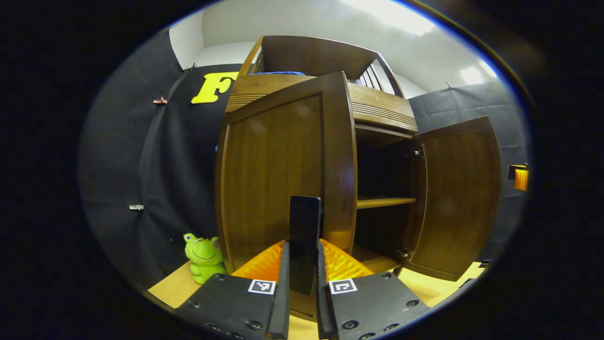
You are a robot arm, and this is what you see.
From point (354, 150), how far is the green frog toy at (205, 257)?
About 56.6 cm, straight-line.
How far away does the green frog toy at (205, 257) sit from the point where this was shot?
Close to 36.3 cm.
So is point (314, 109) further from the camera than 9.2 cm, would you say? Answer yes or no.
yes
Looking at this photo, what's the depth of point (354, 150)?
14.7 cm from the camera.
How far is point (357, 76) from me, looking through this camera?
It's about 75.1 cm away.
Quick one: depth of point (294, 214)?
Estimated at 13.4 cm.
